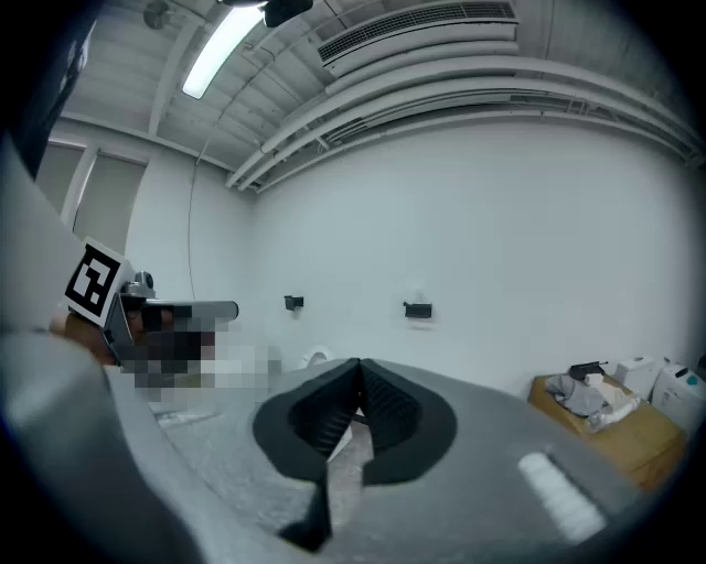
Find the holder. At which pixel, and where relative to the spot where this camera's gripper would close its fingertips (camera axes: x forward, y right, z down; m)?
(417, 311), offset (0.909, 0.406, 0.158)

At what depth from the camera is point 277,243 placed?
1.88 metres

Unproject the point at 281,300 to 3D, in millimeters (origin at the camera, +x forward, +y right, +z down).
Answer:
(1754, -811, 244)

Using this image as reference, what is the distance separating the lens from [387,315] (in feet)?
3.78

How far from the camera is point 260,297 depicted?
1.99 metres

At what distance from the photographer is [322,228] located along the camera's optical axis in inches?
59.93

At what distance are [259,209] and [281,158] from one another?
99.6 cm

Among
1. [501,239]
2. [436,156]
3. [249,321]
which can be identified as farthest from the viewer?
[249,321]

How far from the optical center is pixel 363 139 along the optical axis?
4.177 feet

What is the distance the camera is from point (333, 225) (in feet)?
4.79

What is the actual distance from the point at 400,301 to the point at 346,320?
467mm

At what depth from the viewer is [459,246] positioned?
948mm

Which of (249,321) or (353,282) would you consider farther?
(249,321)

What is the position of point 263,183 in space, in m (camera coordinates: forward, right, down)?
(2.277, -1.479, -1.532)

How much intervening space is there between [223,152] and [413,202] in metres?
2.67

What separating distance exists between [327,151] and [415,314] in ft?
5.77

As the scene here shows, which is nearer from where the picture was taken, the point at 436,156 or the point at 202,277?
the point at 436,156

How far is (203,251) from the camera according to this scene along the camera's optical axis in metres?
1.67
